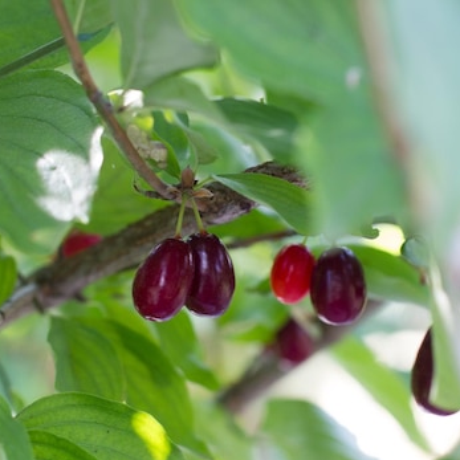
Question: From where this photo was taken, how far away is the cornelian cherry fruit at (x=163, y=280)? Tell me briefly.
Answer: The cornelian cherry fruit at (x=163, y=280) sits about 27 centimeters away.

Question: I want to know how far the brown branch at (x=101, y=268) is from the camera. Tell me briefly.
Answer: It's roughly 32 centimeters from the lens.

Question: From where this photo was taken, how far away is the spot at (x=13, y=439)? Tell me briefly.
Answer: Close to 24 centimeters.

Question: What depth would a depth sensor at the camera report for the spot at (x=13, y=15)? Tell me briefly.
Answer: Approximately 29 centimeters.

